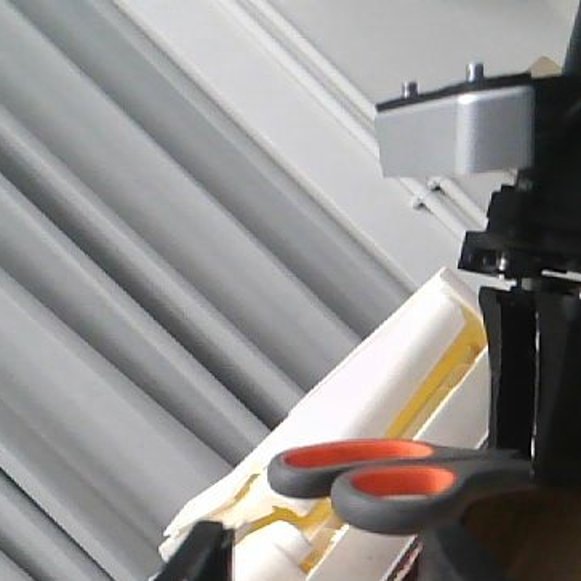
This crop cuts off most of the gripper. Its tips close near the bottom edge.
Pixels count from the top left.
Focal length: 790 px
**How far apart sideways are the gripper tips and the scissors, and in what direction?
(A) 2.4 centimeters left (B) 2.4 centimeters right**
B

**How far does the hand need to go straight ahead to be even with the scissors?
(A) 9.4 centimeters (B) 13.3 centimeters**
B

